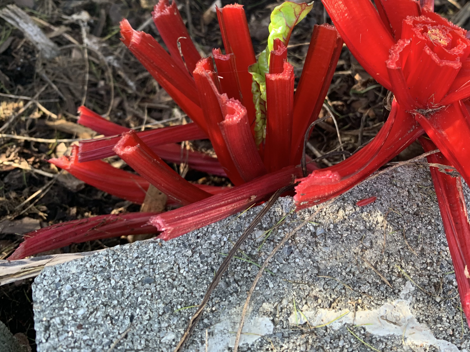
Q1. How long is it, the green chard leaf seen at x=262, y=66 (inches)? Tell me briefly.
A1. 3.7 inches.

Q2. The purple-red stem seen at x=239, y=49 — how wide is it in reality (inches)? Tell me briefly.
A2. I'd say 0.7 inches.

Q3. Quick check: how far is the purple-red stem seen at x=239, y=49 from the green chard leaf seen at x=262, y=66 (inches)? Tell me briefly.
A3. I get 1.2 inches.

Q4. Which is closer: the curved red stalk seen at x=461, y=243, the purple-red stem seen at x=239, y=49? Tell me briefly.
A4. The curved red stalk sits closer.

